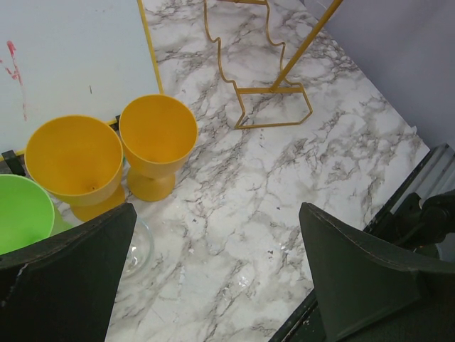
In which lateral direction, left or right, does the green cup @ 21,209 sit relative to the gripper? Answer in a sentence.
In this image, the green cup @ 21,209 sits on the gripper's left.
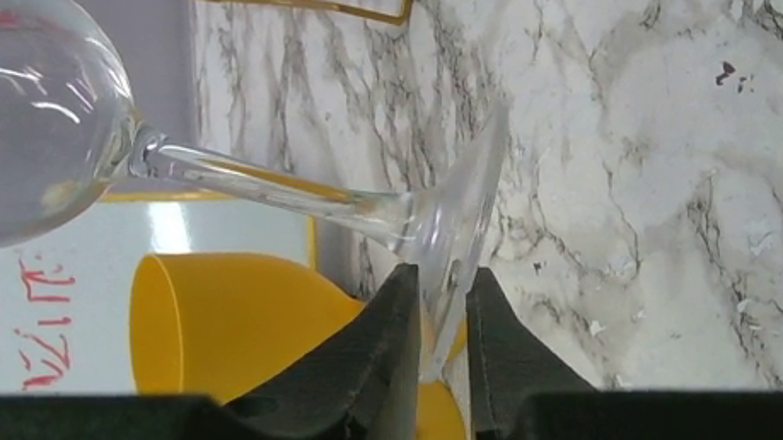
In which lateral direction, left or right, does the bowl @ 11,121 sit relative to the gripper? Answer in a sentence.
In this image, the bowl @ 11,121 sits on the gripper's left.
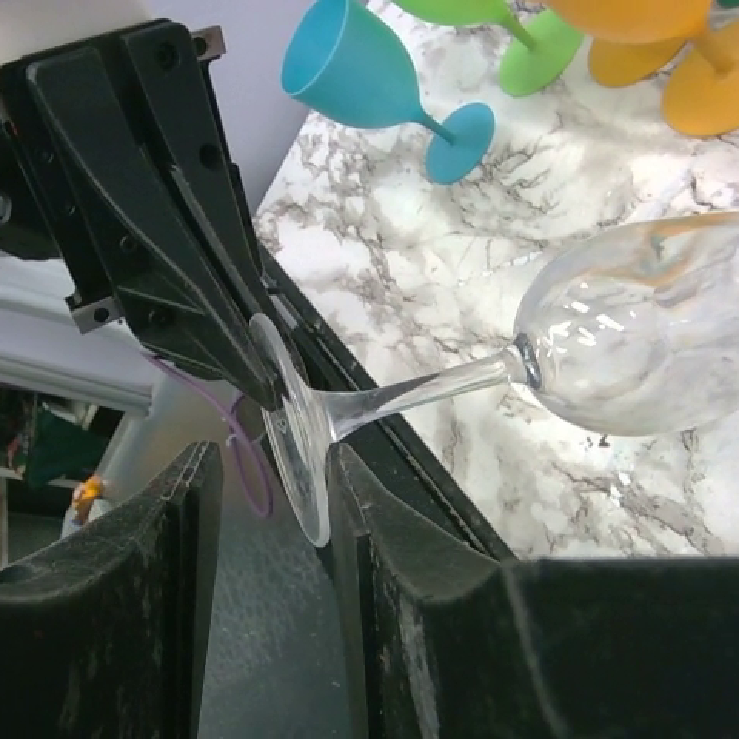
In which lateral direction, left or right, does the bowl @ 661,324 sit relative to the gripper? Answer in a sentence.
In this image, the bowl @ 661,324 sits on the gripper's right.
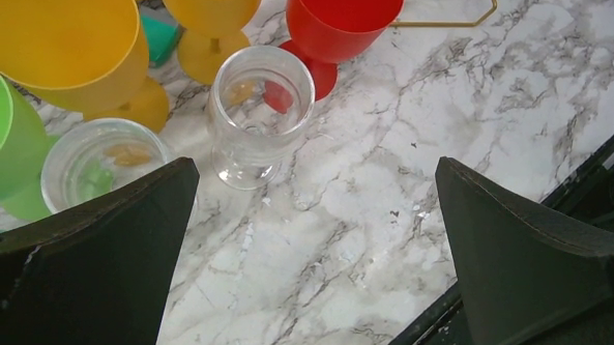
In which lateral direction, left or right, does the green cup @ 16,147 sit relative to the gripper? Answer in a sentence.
In this image, the green cup @ 16,147 sits on the gripper's left.
